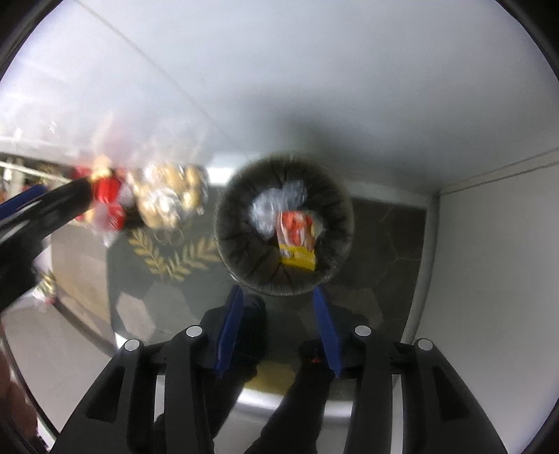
Input: Is the point at column 418, row 246 less than 44 inches out from the lens? (yes/no)
Output: yes
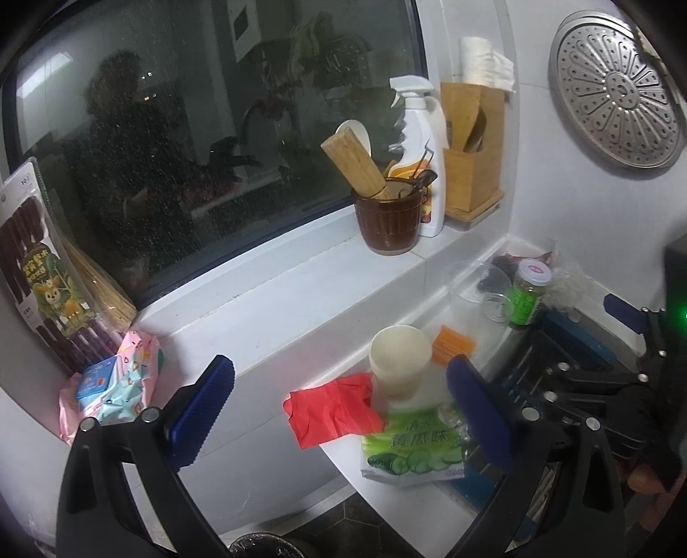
Input: Is the point at column 175, row 181 less than 6 inches out from the lens? (yes/no)
Output: no
